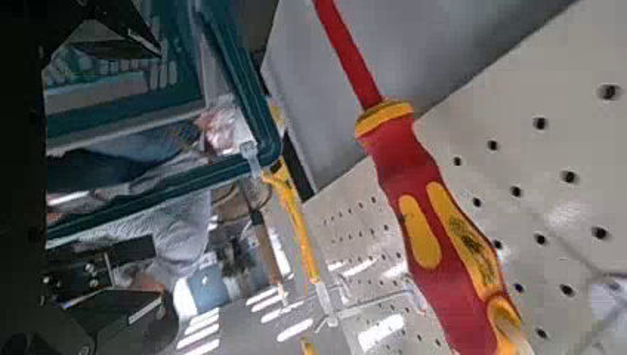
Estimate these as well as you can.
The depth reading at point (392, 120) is 12.0 cm.
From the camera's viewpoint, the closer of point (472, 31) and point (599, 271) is point (599, 271).
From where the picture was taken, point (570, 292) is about 17.1 cm away.
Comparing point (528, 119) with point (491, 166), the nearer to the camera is point (528, 119).
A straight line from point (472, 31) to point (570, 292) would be 16.4 cm long.
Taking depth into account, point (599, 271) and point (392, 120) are 13.2 cm apart.
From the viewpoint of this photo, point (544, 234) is 17.3 cm away.
